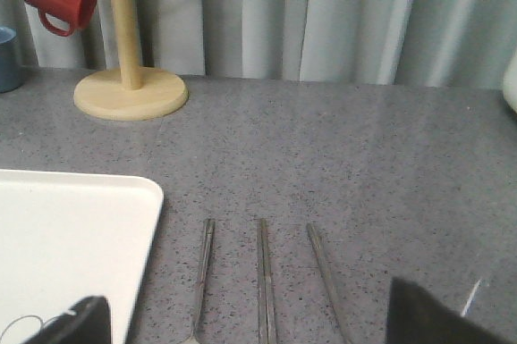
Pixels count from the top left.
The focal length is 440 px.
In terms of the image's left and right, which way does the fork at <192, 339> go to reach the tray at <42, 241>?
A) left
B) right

A

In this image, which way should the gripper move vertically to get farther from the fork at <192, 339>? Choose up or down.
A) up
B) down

A

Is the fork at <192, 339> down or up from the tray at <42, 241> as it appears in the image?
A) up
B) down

B

